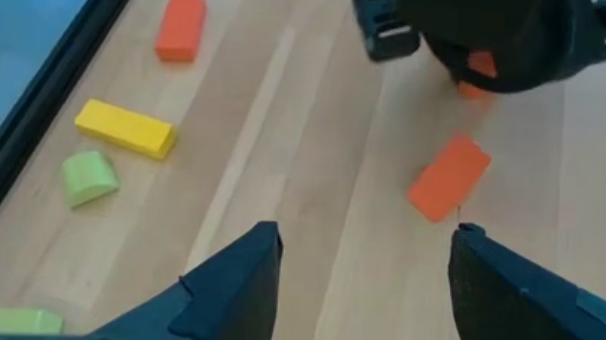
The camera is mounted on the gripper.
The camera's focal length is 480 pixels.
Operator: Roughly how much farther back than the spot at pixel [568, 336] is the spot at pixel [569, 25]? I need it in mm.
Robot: Looks like 182 mm.
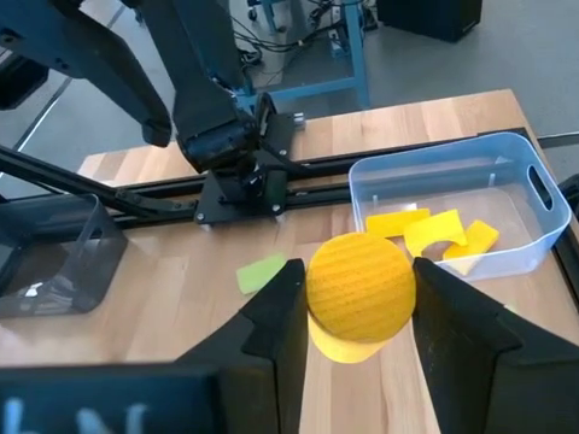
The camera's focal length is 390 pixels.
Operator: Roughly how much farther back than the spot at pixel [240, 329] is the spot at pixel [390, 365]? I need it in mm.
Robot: Looks like 301 mm.
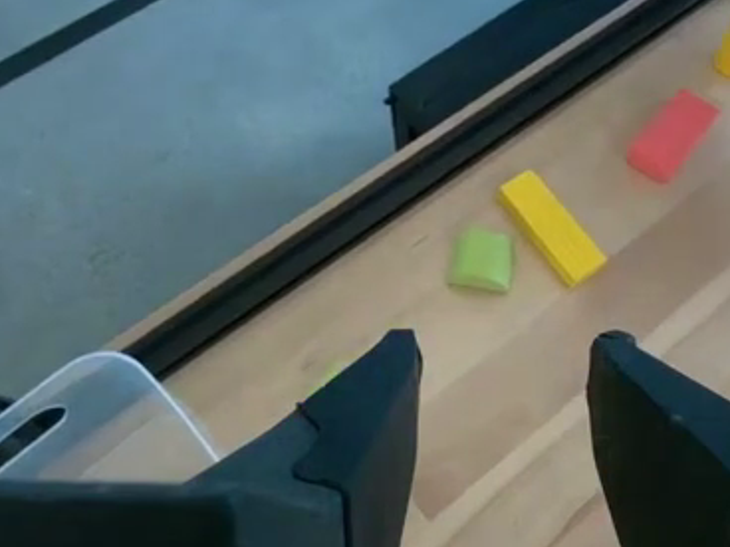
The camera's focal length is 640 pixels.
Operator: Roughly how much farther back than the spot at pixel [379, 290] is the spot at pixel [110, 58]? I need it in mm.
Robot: Looks like 1162 mm.
